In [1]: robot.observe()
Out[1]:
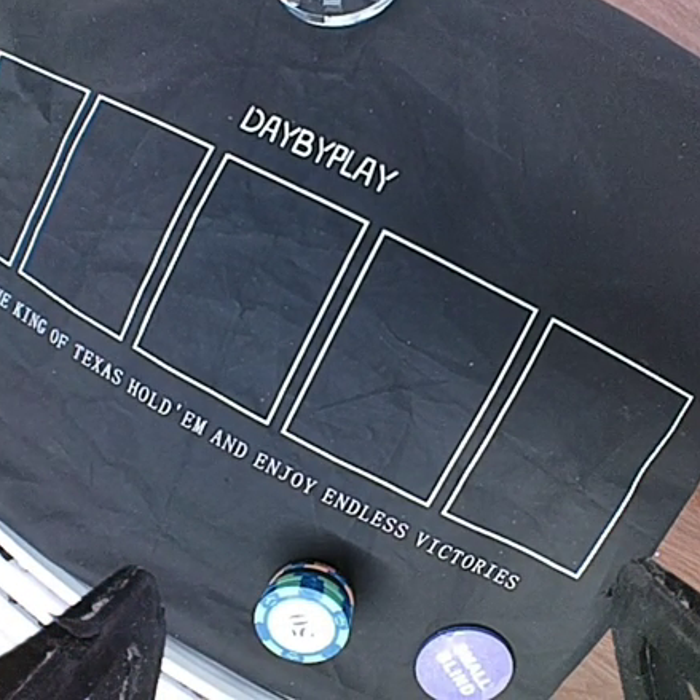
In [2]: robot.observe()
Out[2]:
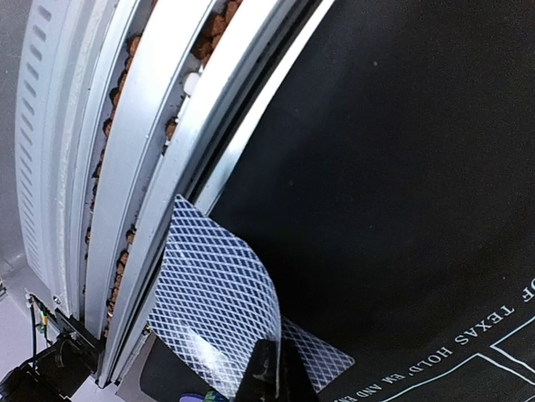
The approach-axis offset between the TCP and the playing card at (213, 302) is 15 mm.
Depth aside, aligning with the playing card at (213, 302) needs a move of 24 mm left and 11 mm up.
